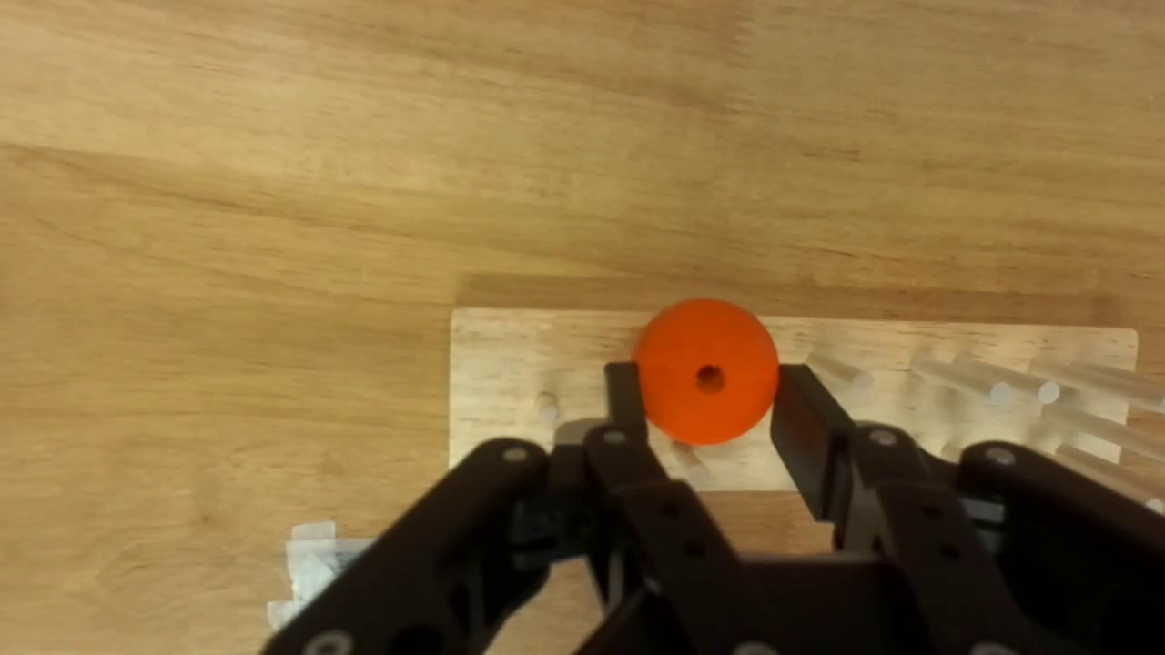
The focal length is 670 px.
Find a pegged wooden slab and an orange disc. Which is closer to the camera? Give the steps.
Pegged wooden slab: pixel (528, 353), depth ≈ 18.6 cm
Orange disc: pixel (705, 351), depth ≈ 16.3 cm
Compare the depths: 16.3 < 18.6
Answer: orange disc
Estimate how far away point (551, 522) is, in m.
0.117
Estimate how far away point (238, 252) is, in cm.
18.4
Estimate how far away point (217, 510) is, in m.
0.194
